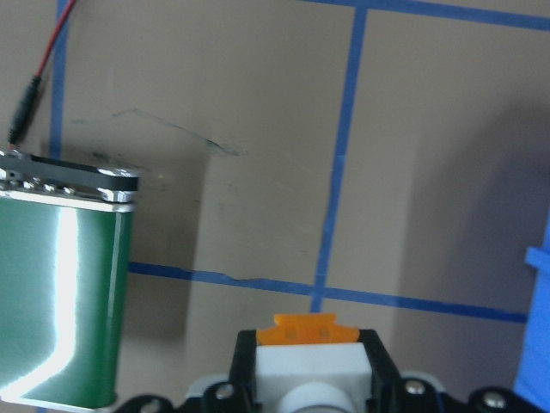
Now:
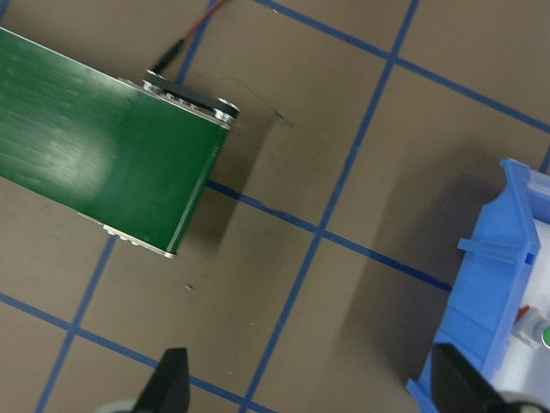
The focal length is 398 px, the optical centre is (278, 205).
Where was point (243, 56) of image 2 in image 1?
[133, 72]
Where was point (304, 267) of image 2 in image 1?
hidden
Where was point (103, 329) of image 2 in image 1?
out of view
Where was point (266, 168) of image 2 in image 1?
[220, 224]
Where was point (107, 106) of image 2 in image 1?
out of view
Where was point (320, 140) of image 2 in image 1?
[285, 164]
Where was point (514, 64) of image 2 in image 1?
out of view
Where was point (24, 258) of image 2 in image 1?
out of view
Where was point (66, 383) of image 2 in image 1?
out of view
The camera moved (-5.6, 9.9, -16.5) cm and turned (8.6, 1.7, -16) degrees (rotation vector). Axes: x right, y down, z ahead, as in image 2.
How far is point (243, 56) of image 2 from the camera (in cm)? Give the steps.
Same point in image 1: (133, 72)
Lens distortion: small
Without the rotation = (133, 72) rotated by (-8.6, -1.7, 16) degrees = (159, 99)
Disparity in x = 159 − 243 = -84 px
Pixels from centre = 159 − 278 = -119 px
Depth = (focal length × move right − pixels from centre × move ahead) / disparity = (398 × (-5.6) − (-119) × (-16.5)) / (-84) = (-2228.8 − 1963.5) / (-84) = -4192.3 / (-84) = 49.9 cm
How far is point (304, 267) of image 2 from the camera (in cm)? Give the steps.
Same point in image 1: hidden, so can't triangulate
Depth by eye ≈ 50.5 cm
